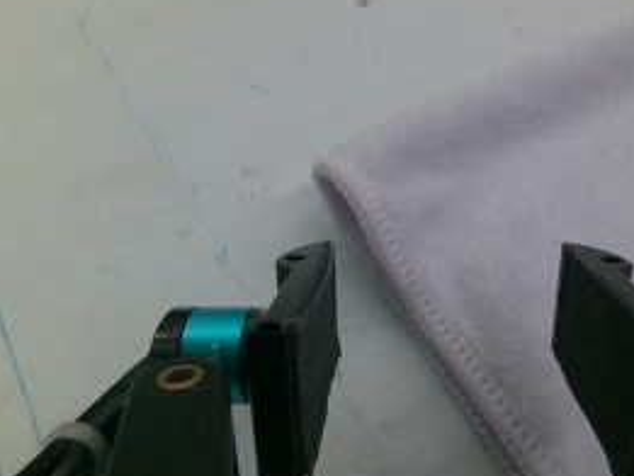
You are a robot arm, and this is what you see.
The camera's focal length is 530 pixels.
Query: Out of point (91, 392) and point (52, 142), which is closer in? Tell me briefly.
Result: Looking at point (91, 392) and point (52, 142), the camera sits closer to point (91, 392).
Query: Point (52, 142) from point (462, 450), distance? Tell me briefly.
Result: The distance of point (52, 142) from point (462, 450) is about 147 mm.
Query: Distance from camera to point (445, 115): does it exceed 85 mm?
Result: Yes.
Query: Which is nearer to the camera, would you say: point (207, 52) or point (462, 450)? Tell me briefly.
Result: Out of point (207, 52) and point (462, 450), closest to the camera is point (462, 450).
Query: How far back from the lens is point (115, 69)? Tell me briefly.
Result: In camera coordinates, point (115, 69) has a depth of 188 mm.
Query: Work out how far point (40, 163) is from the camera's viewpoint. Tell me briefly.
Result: In this image, the depth of point (40, 163) is roughly 167 mm.
